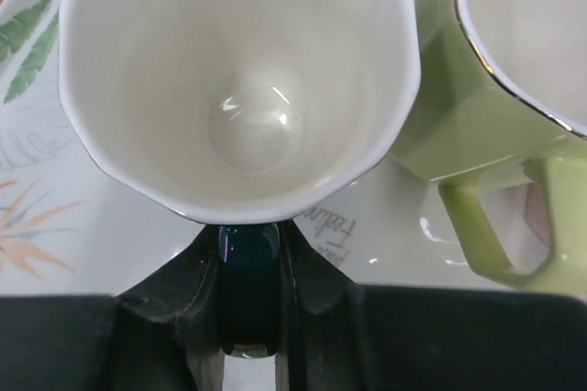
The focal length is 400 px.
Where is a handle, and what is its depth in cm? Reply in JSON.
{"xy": [577, 265], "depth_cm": 10.0}
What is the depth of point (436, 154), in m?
0.154
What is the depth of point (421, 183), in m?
0.206
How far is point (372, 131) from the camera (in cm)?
9.2
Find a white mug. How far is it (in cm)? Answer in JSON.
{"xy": [239, 59], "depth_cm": 13.9}
